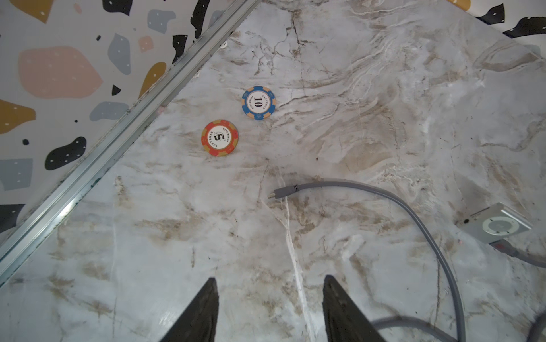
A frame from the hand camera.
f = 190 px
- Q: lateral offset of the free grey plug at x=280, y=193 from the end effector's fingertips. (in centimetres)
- 1.1 centimetres right
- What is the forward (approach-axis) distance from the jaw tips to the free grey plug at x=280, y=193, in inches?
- 4.3 inches
